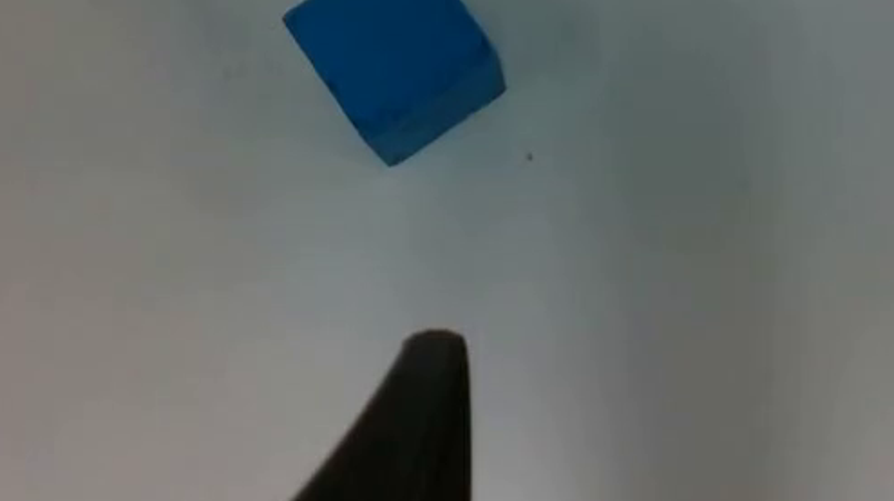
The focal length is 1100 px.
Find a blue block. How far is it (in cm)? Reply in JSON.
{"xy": [389, 47], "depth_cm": 33.8}
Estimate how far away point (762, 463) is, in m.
0.35
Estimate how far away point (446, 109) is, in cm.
35.4
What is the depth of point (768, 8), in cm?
38.5
